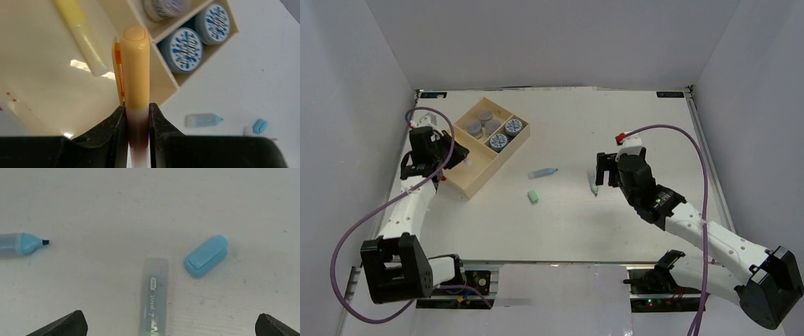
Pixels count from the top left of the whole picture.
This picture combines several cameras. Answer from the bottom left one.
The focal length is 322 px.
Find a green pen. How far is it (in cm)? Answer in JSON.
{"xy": [153, 310], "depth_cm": 29.7}
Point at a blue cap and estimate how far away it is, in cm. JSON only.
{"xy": [206, 255], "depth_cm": 30.6}
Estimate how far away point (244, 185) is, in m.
0.343
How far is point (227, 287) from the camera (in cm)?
31.4
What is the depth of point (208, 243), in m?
0.310
